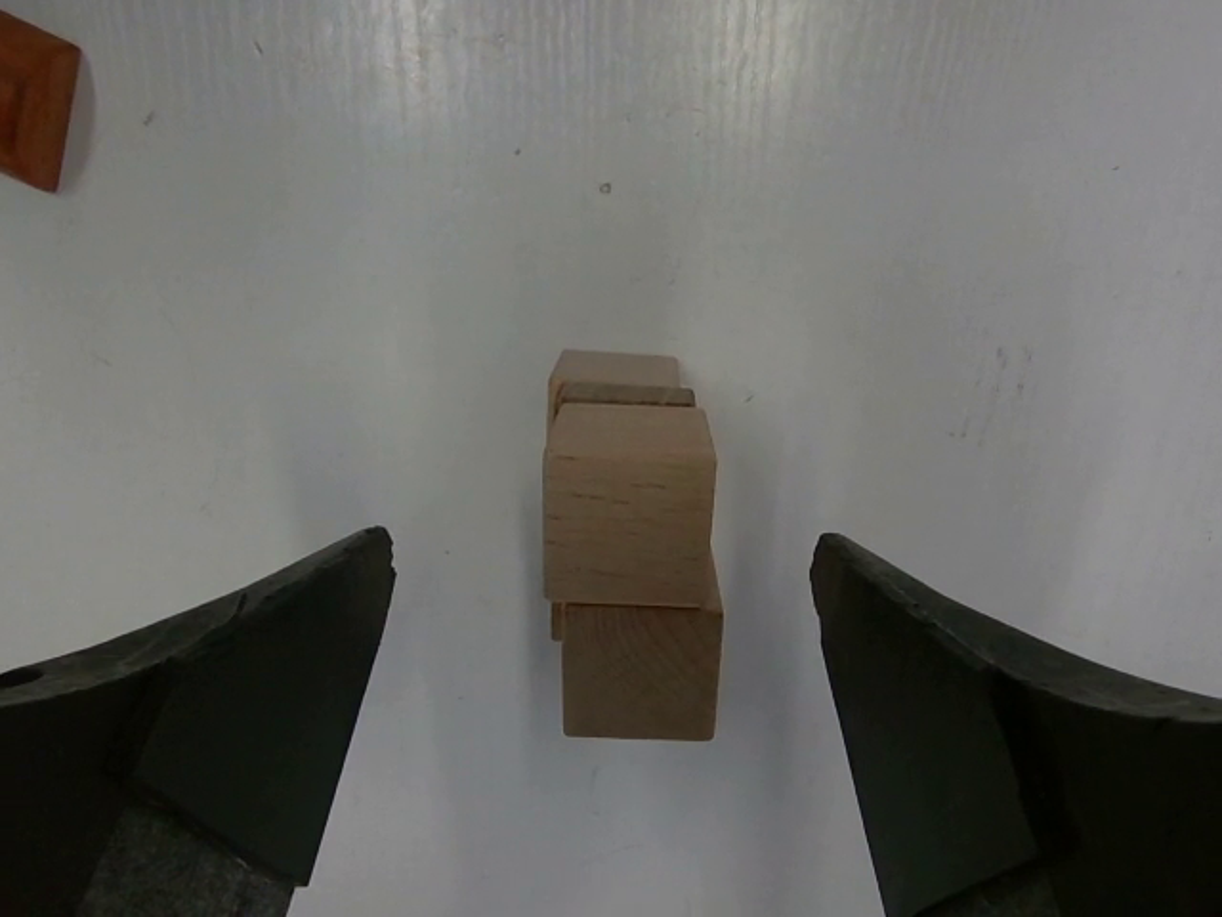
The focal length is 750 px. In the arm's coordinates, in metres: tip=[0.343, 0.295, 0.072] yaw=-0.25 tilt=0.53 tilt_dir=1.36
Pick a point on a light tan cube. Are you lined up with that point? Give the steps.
Light tan cube: pixel (631, 472)
Spot straight below the gripper: (599, 547)
Gap right in the picture ≈ 0.007 m
Gap up in the picture ≈ 0.021 m
Picture right, in the arm's axes = (cos(yaw), sin(yaw)) = (cos(-0.25), sin(-0.25)) = (0.969, -0.247)
Picture up, in the arm's axes = (-sin(yaw), cos(yaw)) = (0.247, 0.969)
Move = gap right · picture right + gap up · picture up = 0.007 · (0.969, -0.247) + 0.021 · (0.247, 0.969) = (0.012, 0.019) m
Target = tip + move = (0.343, 0.295) + (0.012, 0.019) = (0.355, 0.314) m
Distance to move = √(0.012² + 0.019²) = 0.022 m
Lined up (within 0.02 m)? 0.022 ≥ 0.02, so no
